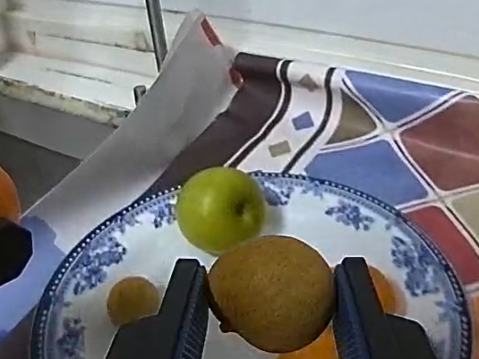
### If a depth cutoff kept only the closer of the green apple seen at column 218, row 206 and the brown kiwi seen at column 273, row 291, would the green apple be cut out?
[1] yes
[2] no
1

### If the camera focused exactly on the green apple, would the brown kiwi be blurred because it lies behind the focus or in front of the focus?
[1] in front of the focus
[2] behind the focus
1

